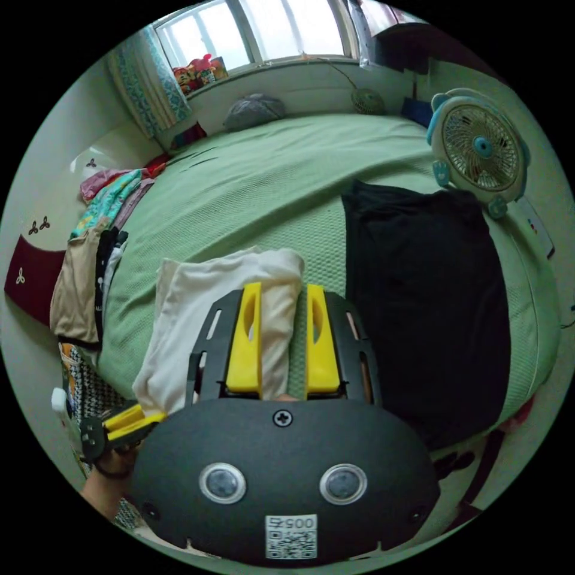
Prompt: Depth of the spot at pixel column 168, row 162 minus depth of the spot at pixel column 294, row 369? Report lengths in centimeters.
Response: 70.1 centimeters

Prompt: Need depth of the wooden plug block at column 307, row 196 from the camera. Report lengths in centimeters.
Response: wooden plug block not found

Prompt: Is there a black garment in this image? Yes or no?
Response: yes

